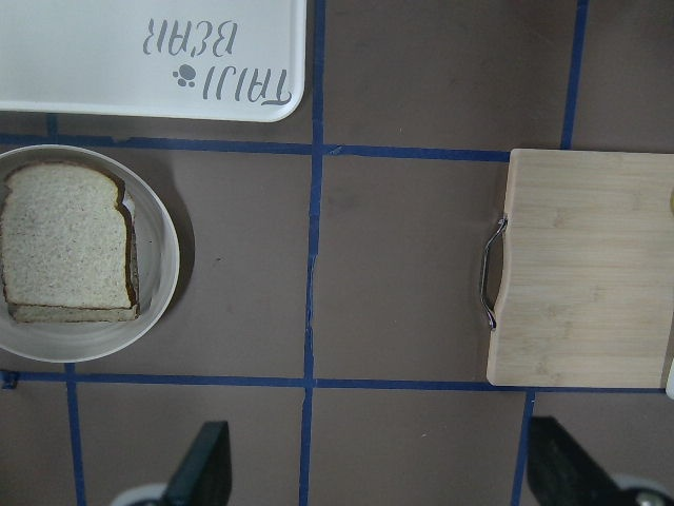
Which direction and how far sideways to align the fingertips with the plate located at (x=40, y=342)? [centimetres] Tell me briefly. 31.0 cm left, more or less.
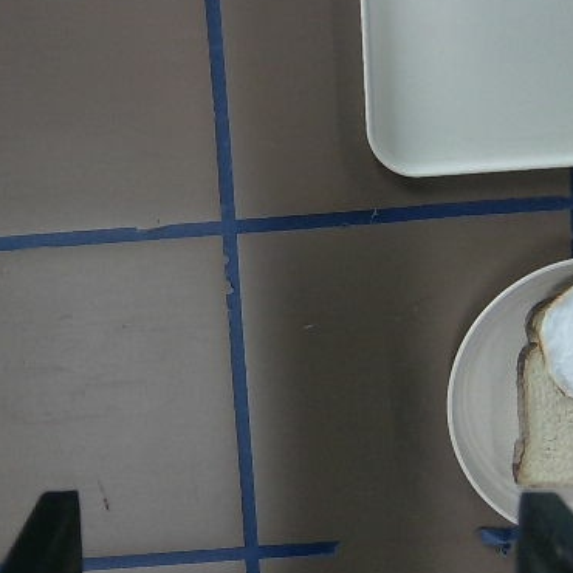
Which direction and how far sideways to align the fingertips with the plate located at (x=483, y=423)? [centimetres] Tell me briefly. 16.1 cm right, more or less.
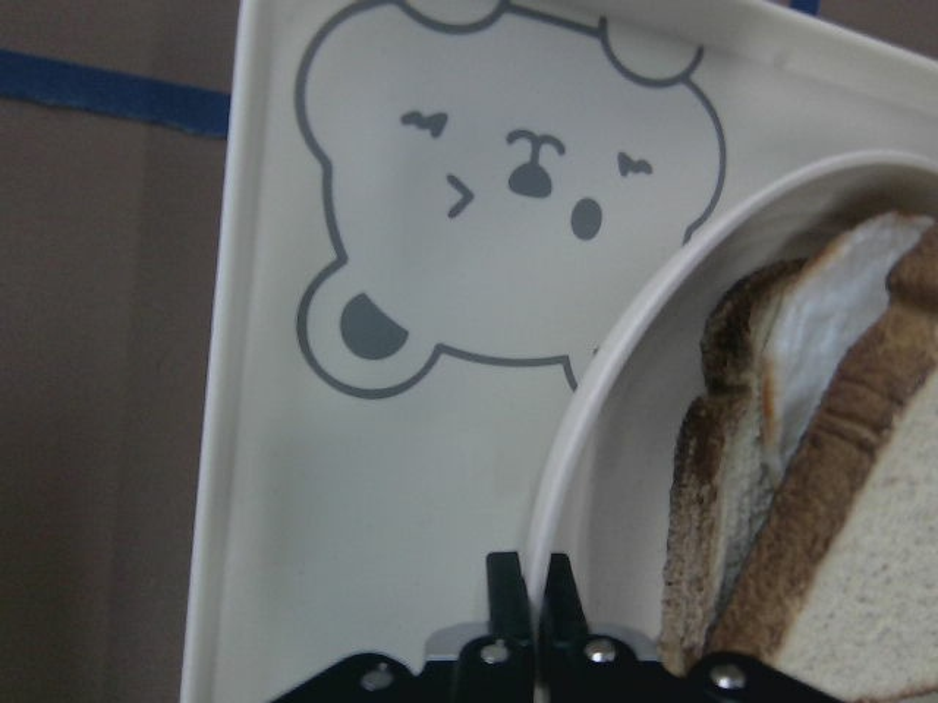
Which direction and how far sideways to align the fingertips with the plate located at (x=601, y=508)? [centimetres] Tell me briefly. 2.1 cm right, more or less.
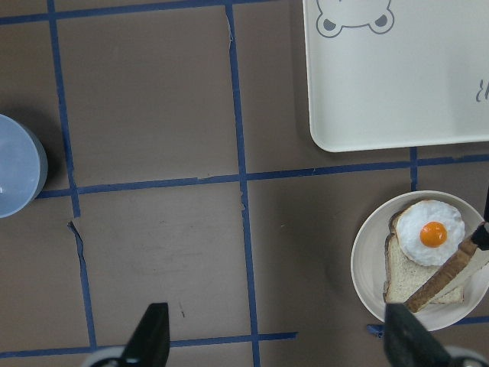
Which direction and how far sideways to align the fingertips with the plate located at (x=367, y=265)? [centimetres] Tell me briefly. 16.2 cm right, more or less.
